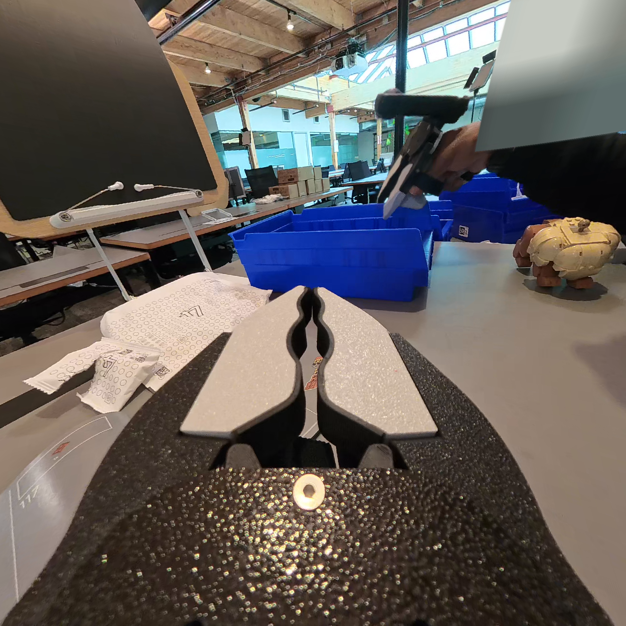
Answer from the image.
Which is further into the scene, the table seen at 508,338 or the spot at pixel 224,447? The table seen at 508,338
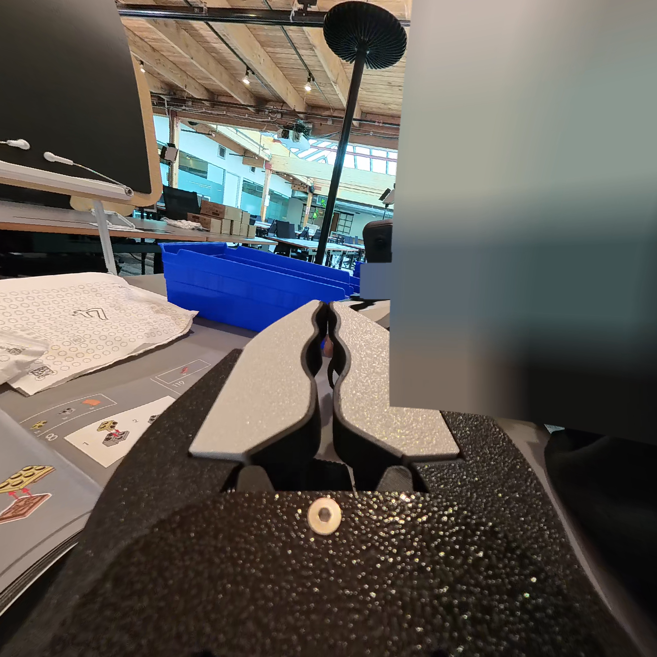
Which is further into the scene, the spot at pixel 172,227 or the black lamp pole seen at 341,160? The spot at pixel 172,227
